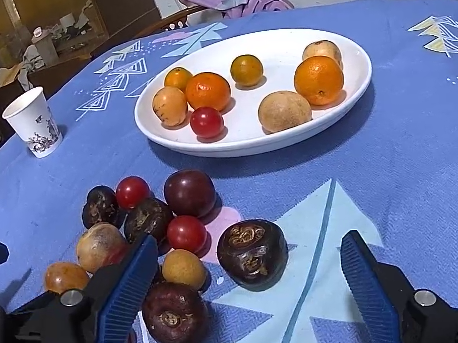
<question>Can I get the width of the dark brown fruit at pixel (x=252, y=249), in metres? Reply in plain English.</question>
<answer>From the image, the width of the dark brown fruit at pixel (x=252, y=249) is estimated at 0.04 m.</answer>
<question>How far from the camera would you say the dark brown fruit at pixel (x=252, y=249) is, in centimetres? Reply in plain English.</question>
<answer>From where the picture was taken, the dark brown fruit at pixel (x=252, y=249) is about 18 cm away.</answer>
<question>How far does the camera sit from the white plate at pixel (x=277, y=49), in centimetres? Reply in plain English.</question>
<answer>The white plate at pixel (x=277, y=49) sits 40 cm from the camera.</answer>
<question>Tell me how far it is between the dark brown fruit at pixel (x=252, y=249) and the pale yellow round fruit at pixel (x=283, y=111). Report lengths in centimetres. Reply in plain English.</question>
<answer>Measured in 3D, the distance from the dark brown fruit at pixel (x=252, y=249) to the pale yellow round fruit at pixel (x=283, y=111) is 12 cm.</answer>
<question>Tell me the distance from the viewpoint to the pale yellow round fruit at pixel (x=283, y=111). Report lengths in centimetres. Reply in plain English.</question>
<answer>In camera coordinates, the pale yellow round fruit at pixel (x=283, y=111) has a depth of 25 cm.</answer>
